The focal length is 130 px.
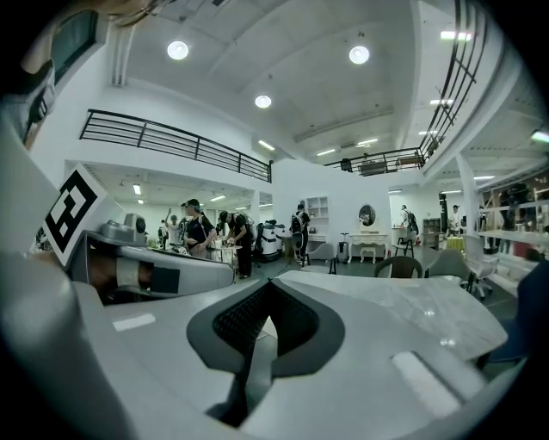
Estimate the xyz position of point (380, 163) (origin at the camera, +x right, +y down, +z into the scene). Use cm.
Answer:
(409.2, -214.2, 393.7)

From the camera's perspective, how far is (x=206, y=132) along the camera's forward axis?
324.3 centimetres

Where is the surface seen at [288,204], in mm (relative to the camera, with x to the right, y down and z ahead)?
(493, -538, 4472)

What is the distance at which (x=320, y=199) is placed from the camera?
12.472 feet

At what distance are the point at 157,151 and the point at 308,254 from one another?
3919 millimetres

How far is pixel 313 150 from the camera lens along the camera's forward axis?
24.426ft

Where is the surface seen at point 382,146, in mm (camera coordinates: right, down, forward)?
(6142, -4077, 5510)

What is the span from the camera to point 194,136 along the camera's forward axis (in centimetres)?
288.2

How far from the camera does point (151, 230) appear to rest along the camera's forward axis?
452.7 cm

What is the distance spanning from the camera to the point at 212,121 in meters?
3.367

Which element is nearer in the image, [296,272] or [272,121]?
[296,272]

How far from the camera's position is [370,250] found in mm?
2844

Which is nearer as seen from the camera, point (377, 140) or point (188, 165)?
point (188, 165)

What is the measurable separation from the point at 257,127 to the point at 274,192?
2.863 metres

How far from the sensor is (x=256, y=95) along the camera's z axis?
3.576m

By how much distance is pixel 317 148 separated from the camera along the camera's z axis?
723.1 cm

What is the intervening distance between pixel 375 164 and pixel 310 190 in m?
3.012

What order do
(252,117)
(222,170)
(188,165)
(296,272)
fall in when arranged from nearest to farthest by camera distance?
(296,272) < (188,165) < (222,170) < (252,117)

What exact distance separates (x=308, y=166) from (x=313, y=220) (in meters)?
1.800

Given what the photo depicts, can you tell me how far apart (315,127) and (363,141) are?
286.6 cm

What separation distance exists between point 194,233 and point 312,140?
753.9 centimetres

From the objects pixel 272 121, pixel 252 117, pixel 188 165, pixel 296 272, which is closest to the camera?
pixel 296 272

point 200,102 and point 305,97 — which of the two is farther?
point 305,97
